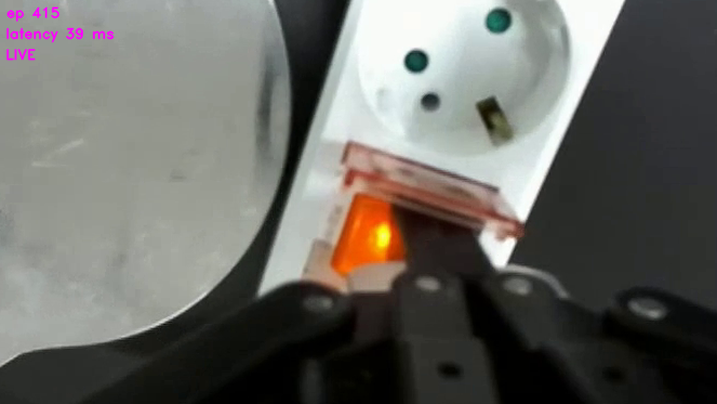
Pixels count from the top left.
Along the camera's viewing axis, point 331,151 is 6.9 in out.
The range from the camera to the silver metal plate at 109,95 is 7.5 in.
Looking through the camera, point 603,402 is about 3.8 in away.
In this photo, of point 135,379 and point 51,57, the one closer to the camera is point 135,379.
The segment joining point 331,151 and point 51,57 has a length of 3.0 in.
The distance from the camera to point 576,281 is 8.6 in.
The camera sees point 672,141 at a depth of 7.9 in.
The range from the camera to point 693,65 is 7.7 in.
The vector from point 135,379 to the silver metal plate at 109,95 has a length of 4.3 in.
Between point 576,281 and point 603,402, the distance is 4.9 in.
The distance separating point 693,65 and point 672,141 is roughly 0.7 in.
